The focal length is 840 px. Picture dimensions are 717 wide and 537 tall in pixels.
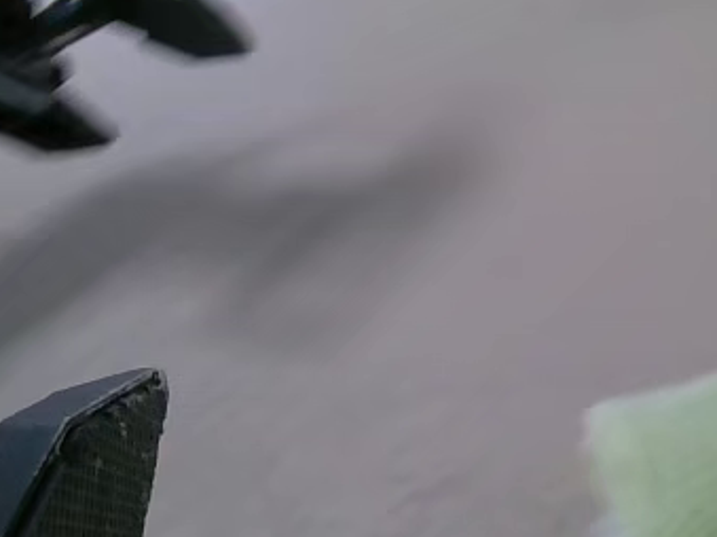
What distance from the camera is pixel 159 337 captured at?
1.062 feet

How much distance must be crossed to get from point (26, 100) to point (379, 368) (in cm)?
15.8

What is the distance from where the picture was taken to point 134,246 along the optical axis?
1.221 ft

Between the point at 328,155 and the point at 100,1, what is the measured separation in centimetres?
11.8

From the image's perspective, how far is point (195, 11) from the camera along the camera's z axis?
343mm

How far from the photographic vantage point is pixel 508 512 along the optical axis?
23.3 cm

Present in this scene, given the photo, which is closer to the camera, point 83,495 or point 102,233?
point 83,495

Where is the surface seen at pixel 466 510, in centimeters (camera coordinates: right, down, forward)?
(3.1, 7.0, 23.7)

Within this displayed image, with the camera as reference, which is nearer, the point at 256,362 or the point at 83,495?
the point at 83,495

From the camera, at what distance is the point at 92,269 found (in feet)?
1.200

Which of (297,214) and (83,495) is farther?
(297,214)

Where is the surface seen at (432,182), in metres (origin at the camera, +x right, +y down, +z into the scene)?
(0.032, -0.037, 0.368)

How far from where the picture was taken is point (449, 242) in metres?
0.334

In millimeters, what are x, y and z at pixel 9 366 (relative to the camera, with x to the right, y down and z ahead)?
(-136, 39, 326)

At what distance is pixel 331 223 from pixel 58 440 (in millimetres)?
288

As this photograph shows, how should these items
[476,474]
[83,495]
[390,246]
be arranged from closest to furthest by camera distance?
[83,495], [476,474], [390,246]

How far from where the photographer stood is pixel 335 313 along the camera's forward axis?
0.315 m

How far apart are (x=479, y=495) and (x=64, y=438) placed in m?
0.185

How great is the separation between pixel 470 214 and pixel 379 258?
0.043 m

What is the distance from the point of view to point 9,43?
0.321 meters

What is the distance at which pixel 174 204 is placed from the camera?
391 mm

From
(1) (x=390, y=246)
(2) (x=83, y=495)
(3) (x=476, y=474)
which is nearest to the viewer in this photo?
(2) (x=83, y=495)

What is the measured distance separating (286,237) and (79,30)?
11.5 cm
